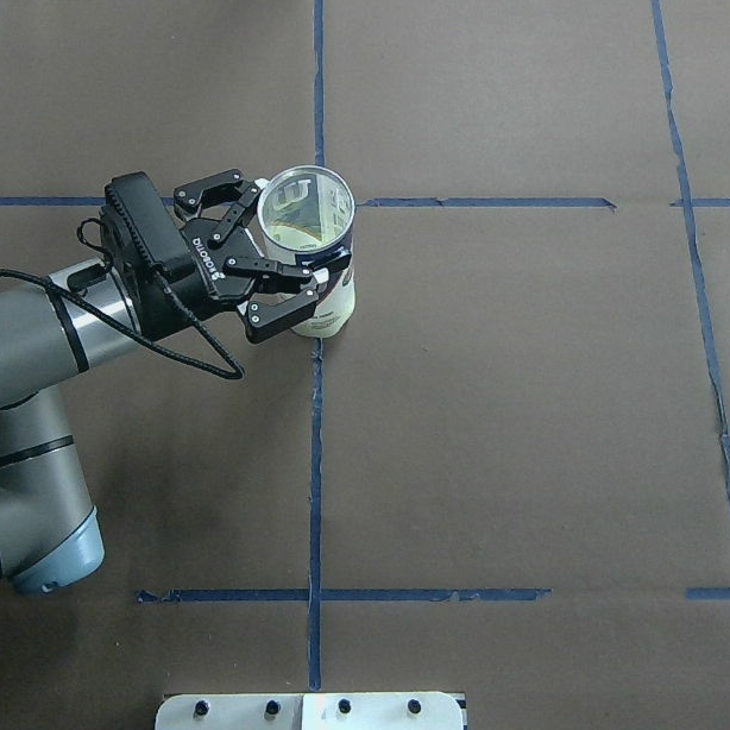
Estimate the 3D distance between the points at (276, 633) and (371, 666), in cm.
8.9
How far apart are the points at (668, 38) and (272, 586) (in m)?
0.756
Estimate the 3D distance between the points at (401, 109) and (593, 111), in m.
0.218
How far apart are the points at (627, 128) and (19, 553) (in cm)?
74.9
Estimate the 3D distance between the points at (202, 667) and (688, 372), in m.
0.542
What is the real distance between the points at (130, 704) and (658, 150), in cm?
77.5
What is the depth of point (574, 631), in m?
0.747
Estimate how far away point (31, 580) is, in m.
0.640
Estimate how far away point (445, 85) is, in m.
0.951
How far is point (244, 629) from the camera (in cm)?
74.5
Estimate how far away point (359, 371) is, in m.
0.828
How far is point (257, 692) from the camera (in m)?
0.716
